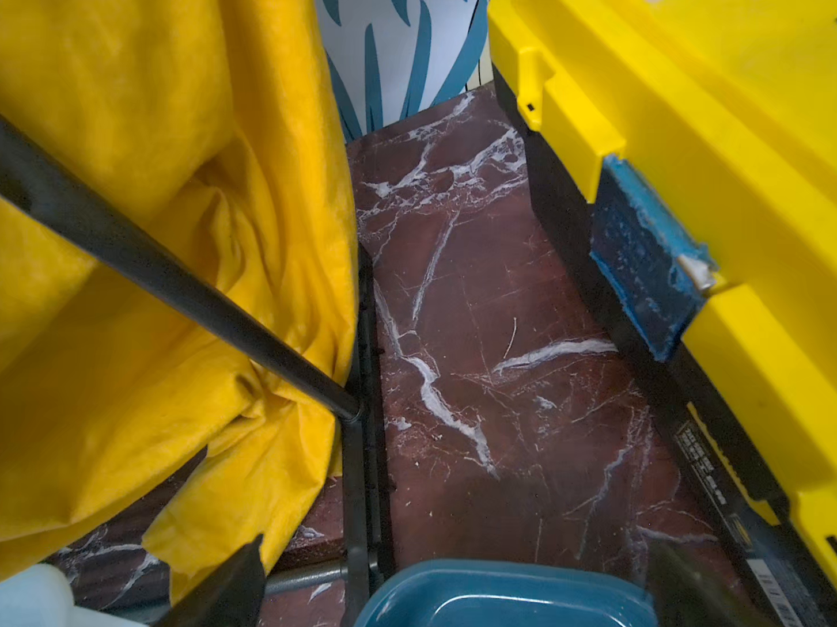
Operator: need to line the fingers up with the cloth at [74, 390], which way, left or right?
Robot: Left
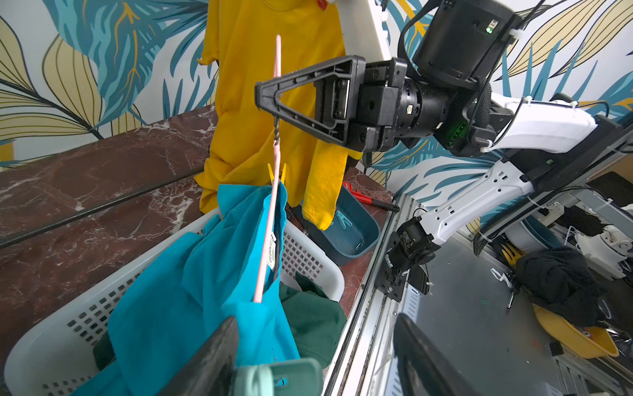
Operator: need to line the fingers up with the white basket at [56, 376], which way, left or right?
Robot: Left
